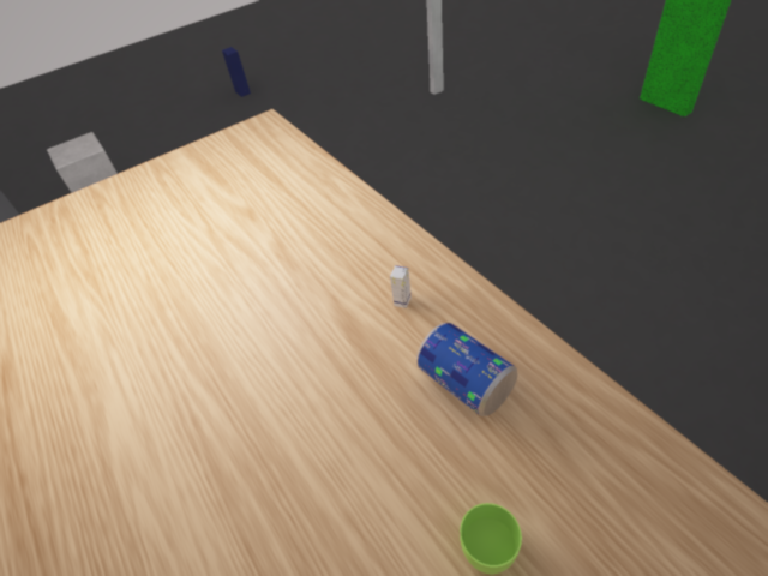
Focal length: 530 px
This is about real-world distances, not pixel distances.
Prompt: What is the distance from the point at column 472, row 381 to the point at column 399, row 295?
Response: around 202 mm

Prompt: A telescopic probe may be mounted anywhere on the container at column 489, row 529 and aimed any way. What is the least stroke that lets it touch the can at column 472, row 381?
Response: around 108 mm

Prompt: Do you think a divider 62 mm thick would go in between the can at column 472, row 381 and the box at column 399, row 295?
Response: yes

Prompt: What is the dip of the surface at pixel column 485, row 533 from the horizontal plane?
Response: around 0 deg

